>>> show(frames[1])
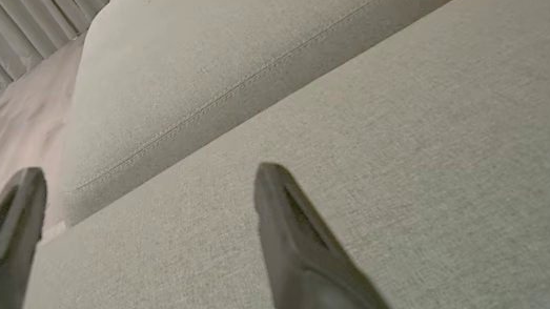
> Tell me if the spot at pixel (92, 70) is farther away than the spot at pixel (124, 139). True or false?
true
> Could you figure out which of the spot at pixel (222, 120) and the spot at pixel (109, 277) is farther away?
spot at pixel (222, 120)
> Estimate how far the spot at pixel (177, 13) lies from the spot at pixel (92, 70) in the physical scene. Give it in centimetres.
20.1
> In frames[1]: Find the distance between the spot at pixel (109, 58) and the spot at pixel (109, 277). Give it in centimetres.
64.7
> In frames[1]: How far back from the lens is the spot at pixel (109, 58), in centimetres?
90.0
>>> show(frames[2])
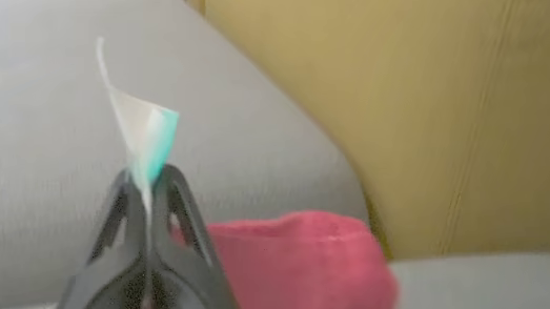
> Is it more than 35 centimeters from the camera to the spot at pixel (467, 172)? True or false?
true
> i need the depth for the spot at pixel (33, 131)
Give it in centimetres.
52.5
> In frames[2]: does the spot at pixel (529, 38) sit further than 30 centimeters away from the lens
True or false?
true
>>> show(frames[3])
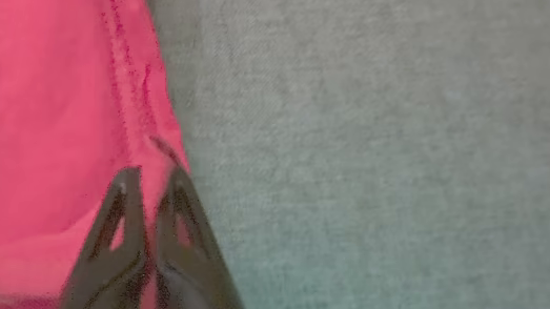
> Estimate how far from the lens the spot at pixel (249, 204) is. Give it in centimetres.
14.9
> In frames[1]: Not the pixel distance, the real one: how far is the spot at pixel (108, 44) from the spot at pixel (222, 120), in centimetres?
49.4
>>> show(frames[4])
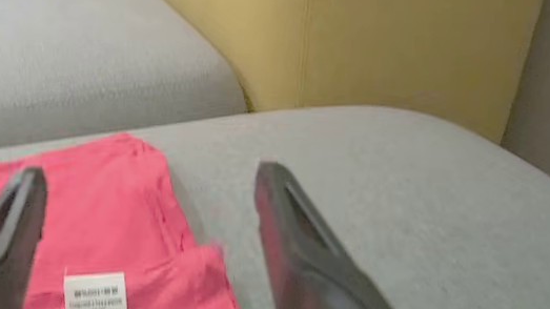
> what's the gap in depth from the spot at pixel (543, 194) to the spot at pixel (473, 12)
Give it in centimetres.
21.7
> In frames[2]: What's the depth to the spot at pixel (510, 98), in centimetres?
46.5
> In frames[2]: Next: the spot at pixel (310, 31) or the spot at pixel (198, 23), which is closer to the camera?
spot at pixel (310, 31)
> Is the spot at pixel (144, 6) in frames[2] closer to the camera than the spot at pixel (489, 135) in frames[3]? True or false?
false
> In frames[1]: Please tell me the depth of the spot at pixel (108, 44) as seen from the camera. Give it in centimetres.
98.7
